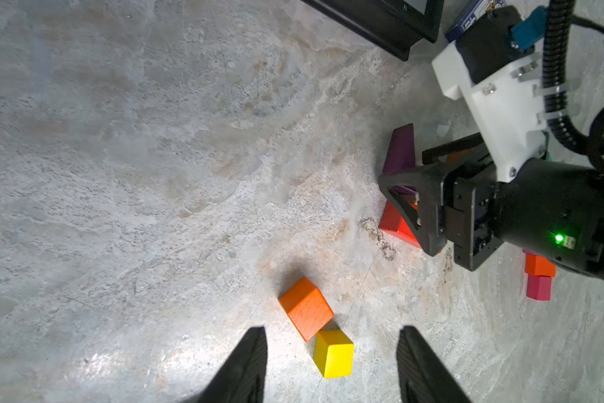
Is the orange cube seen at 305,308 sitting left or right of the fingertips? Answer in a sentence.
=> The orange cube seen at 305,308 lies to the gripper's left.
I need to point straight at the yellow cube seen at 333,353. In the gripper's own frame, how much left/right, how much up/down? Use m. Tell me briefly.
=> Shift 0.003 meters to the right and 0.123 meters down.
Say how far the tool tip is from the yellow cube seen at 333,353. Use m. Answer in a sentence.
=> The distance from the fingertips to the yellow cube seen at 333,353 is 0.144 meters.
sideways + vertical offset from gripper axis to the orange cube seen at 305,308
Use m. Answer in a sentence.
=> It's 0.018 meters to the left and 0.081 meters down in the gripper's frame.
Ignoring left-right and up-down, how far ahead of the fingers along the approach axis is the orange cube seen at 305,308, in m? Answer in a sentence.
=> Along where the gripper points, the separation between its tips and the orange cube seen at 305,308 is 0.080 meters.
